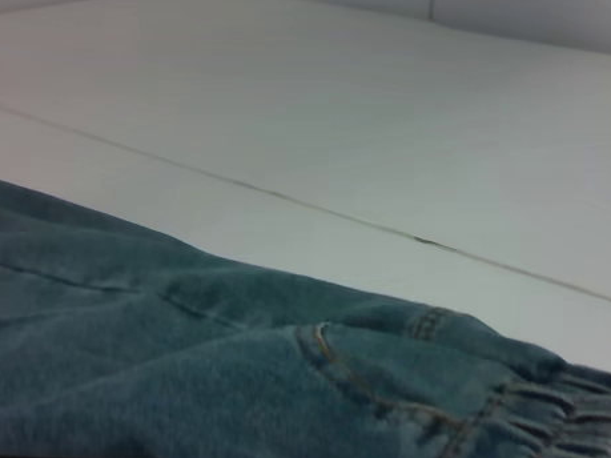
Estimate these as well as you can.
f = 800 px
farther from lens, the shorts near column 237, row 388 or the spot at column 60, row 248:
The spot at column 60, row 248
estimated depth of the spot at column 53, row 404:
27.0 cm
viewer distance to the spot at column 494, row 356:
28.5 cm
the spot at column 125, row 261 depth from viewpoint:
41.1 cm
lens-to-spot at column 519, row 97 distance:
77.6 cm
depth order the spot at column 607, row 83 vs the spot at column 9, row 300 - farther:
The spot at column 607, row 83
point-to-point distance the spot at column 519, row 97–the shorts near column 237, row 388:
59.1 cm
